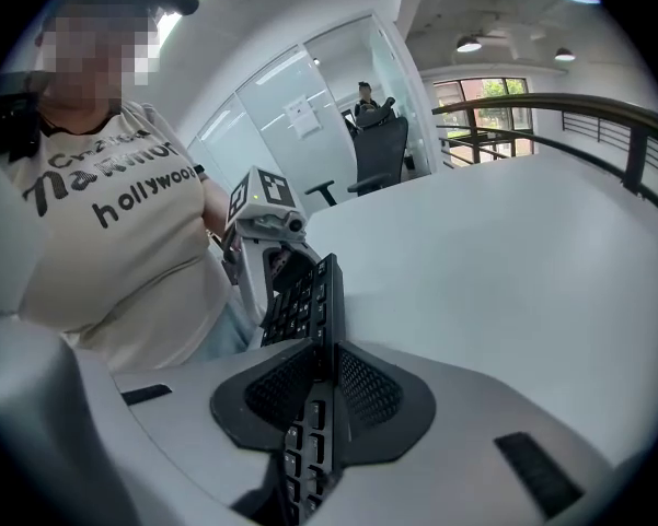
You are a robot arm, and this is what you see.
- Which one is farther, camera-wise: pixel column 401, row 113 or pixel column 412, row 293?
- Pixel column 401, row 113.
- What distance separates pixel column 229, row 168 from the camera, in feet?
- Around 7 ft.
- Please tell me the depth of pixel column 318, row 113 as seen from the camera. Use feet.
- Around 5 ft.
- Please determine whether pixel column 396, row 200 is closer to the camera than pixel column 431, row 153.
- Yes.
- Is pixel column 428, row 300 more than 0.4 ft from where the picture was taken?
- Yes.
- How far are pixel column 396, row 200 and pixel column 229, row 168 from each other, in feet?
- Around 9 ft.
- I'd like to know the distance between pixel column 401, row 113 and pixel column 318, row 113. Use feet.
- Around 4 ft.
